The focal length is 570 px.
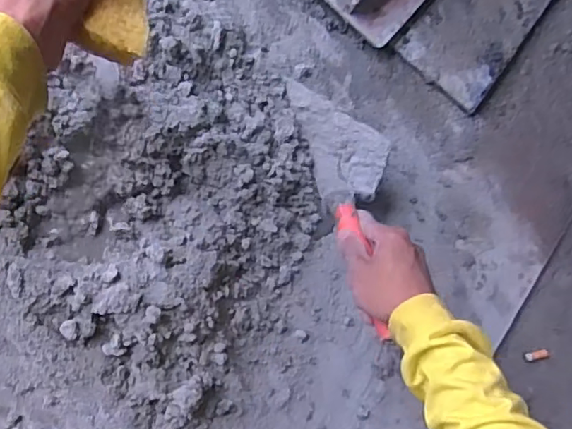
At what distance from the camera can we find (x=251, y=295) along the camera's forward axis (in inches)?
25.66

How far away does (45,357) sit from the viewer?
0.547 meters

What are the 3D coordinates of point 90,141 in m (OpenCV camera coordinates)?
(-0.212, -0.078, 0.586)

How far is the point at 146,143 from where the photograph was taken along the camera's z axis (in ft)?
1.964

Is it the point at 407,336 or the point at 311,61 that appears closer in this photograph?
the point at 407,336

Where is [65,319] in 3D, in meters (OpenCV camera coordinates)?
(-0.229, 0.110, 0.551)

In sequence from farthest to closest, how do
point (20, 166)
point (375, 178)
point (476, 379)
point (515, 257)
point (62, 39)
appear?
1. point (515, 257)
2. point (375, 178)
3. point (20, 166)
4. point (476, 379)
5. point (62, 39)

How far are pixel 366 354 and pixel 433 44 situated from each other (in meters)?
0.408

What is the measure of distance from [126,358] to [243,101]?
0.326 metres

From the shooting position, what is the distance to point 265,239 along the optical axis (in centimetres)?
67.0

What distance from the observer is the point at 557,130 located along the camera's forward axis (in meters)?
0.844

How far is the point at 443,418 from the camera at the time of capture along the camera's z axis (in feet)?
1.505

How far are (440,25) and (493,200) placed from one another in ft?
0.785

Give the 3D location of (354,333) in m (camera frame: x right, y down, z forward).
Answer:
(0.077, 0.145, 0.702)

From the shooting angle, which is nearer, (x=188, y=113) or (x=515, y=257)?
(x=188, y=113)

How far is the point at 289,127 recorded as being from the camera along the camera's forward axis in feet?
2.278

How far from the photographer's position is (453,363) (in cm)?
46.0

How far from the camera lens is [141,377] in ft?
1.928

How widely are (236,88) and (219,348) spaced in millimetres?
304

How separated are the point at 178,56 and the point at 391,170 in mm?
303

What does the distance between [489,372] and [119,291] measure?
1.123ft

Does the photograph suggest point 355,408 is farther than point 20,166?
Yes

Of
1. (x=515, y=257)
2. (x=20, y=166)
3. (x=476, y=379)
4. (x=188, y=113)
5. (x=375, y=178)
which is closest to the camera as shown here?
(x=476, y=379)
